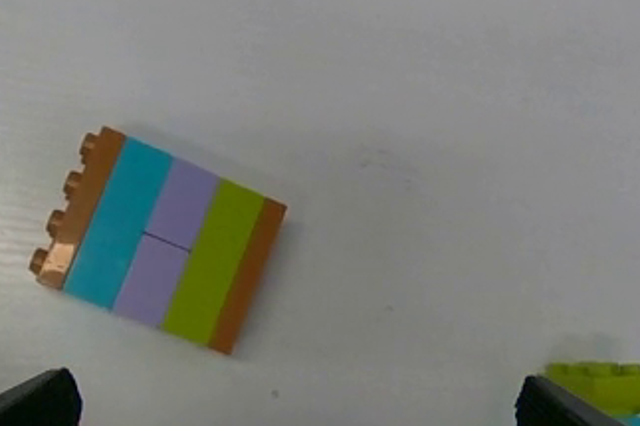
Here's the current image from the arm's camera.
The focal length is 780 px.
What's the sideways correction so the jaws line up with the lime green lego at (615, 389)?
0.130 m right.
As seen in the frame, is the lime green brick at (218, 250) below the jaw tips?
No.
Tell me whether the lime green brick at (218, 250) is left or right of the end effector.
Left.
